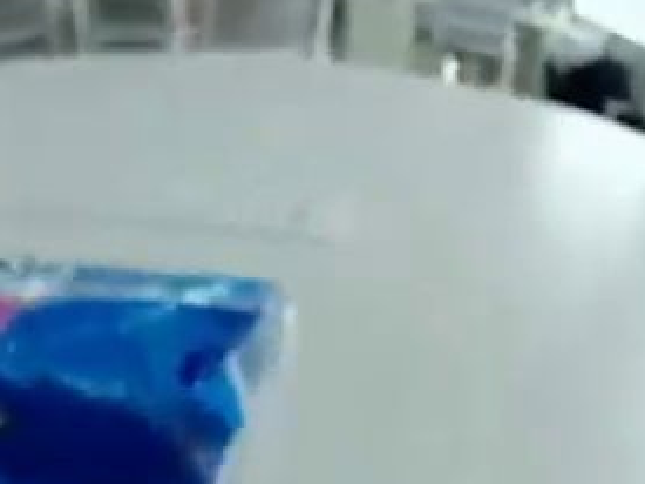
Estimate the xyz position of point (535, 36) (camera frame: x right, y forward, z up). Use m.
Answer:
(1.373, 2.729, 1.293)

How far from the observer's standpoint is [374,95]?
0.744m

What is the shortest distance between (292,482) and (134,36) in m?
2.289

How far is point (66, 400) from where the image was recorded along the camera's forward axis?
0.114m

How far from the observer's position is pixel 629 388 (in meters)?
0.312

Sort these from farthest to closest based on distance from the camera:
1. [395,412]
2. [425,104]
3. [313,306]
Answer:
[425,104] > [313,306] > [395,412]

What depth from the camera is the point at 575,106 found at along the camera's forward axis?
218.5 cm

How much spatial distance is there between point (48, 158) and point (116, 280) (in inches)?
16.55

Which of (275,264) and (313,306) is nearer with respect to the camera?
(313,306)

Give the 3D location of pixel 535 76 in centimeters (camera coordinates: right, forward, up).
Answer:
(132.5, 272.8, 102.2)

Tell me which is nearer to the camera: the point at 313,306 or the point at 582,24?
the point at 313,306

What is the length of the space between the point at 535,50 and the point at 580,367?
116.73 inches

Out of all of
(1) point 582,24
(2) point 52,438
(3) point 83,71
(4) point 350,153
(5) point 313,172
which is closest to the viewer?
(2) point 52,438

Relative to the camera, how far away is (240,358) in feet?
0.438

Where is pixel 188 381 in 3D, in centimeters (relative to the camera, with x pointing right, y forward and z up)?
(-3.5, 12.6, -3.7)

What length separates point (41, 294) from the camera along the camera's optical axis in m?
0.151

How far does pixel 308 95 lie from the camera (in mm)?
712

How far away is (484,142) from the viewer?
646 millimetres

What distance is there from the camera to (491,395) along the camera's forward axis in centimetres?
29.1

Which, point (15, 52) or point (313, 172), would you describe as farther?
point (15, 52)

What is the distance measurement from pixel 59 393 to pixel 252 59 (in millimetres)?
839

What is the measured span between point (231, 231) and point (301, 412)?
182 millimetres

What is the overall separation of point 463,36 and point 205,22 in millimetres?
1882
